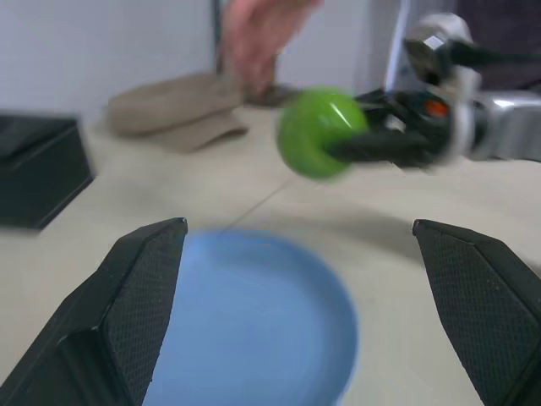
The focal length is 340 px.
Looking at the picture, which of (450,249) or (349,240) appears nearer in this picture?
(450,249)

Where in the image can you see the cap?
(174,111)

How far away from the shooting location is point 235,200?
15.83 inches

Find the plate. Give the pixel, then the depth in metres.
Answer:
(253, 329), 0.251 metres

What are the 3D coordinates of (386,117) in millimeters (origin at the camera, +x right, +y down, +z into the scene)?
(101, -76, 292)

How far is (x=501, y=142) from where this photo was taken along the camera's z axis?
0.822ft

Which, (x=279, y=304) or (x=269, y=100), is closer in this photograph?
(x=279, y=304)

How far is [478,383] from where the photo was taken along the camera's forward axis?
71 millimetres

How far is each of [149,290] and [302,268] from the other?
0.231m

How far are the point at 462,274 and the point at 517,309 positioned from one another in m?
0.018

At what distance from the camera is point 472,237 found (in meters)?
0.080

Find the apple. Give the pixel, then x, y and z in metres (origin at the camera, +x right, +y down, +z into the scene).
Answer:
(316, 131), at (0.032, -0.052, 0.238)

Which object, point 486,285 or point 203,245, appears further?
point 203,245

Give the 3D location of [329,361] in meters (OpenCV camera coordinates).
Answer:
(0.040, 0.107, 0.226)

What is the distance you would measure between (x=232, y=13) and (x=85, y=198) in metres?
0.285

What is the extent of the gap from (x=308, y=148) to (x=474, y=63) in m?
0.138

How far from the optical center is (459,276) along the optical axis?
0.079 meters

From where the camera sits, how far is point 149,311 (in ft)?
0.237

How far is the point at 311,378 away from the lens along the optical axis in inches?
8.58

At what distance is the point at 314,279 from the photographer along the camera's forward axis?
28.4 centimetres
